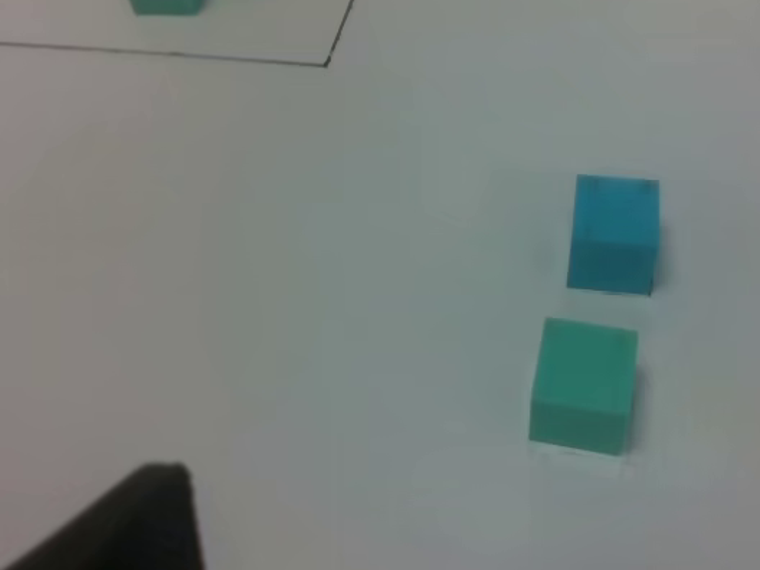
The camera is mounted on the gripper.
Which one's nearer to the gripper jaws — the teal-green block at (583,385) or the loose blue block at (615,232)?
The teal-green block
